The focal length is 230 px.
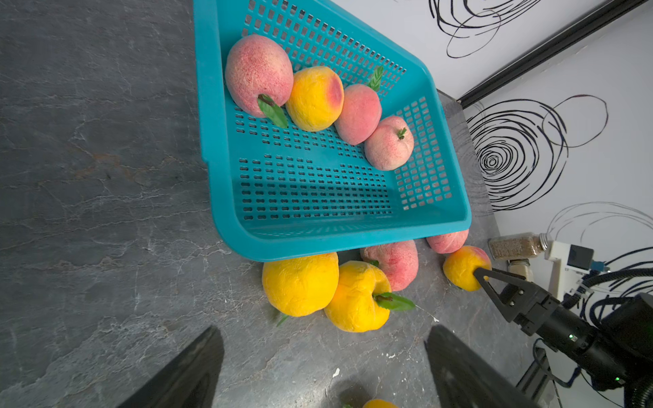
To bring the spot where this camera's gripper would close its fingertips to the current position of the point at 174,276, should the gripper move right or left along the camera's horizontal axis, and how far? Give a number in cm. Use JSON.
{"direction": "left", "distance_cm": 13.3}

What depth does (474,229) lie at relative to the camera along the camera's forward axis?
0.575 m

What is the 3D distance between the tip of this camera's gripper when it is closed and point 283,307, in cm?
11.9

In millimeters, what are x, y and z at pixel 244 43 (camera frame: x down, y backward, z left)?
(-150, -223, 78)

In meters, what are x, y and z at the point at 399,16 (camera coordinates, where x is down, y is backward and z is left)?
(-0.378, -0.483, -0.158)

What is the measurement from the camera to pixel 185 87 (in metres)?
0.249

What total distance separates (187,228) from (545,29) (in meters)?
0.903

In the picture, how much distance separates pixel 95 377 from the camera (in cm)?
16.2

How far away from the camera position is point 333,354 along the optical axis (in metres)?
0.271

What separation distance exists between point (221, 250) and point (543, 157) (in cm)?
84.0

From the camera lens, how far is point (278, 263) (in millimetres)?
205

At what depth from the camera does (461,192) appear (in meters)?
0.341

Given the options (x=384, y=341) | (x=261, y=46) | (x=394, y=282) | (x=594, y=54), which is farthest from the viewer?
(x=594, y=54)

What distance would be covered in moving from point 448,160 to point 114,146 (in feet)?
1.336

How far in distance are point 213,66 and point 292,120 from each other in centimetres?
14.7

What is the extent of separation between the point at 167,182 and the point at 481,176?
783mm

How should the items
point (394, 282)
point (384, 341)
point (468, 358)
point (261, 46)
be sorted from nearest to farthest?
point (468, 358) < point (261, 46) < point (394, 282) < point (384, 341)

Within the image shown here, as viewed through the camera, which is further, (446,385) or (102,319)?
(102,319)

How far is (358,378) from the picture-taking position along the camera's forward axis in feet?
0.927

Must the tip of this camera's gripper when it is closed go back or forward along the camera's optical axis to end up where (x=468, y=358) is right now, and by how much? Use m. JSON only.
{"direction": "back", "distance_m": 0.022}

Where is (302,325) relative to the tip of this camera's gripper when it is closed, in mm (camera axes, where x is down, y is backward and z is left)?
(75, -163, 25)

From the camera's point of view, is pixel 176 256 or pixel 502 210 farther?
pixel 502 210

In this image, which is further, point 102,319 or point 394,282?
point 394,282

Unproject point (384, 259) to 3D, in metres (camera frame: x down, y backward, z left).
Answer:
(0.062, -0.286, -0.076)

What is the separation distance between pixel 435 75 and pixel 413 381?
70.5cm

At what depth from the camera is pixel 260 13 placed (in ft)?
0.795

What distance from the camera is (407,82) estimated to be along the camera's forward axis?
0.384 metres
